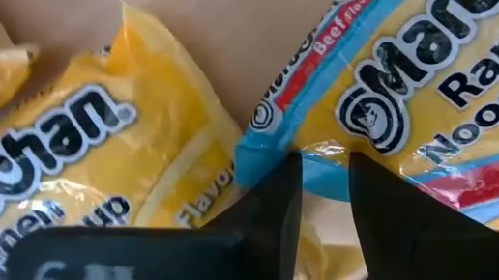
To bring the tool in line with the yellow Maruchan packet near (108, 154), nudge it left.
